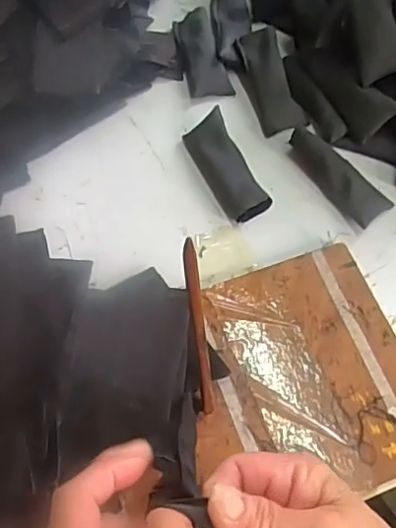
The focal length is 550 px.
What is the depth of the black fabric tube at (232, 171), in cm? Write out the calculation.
Endpoints: (201, 121), (254, 217)
Real span ≈ 9.6 cm
Apparent span = √((254 − 201)² + (217 − 121)²) = 110 px
Distance = focal length × real span ÷ apparent span = 550 × 9.6 ÷ 110 = 48.0 cm
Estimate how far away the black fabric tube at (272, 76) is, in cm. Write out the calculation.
Endpoints: (250, 32), (286, 130)
Real span ≈ 9.8 cm
Apparent span = √((286 − 250)² + (130 − 32)²) = 104 px
Distance = focal length × real span ÷ apparent span = 550 × 9.8 ÷ 104 = 51.8 cm
